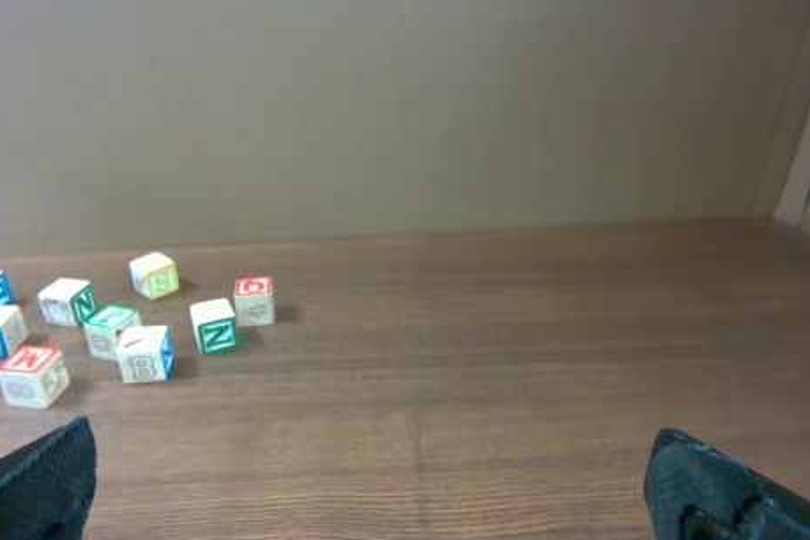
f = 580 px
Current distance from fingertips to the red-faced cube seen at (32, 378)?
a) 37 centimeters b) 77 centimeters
a) 37 centimeters
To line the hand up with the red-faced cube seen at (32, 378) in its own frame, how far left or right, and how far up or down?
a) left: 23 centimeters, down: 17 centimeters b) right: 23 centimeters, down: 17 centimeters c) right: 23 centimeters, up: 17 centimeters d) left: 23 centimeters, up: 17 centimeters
a) left: 23 centimeters, down: 17 centimeters
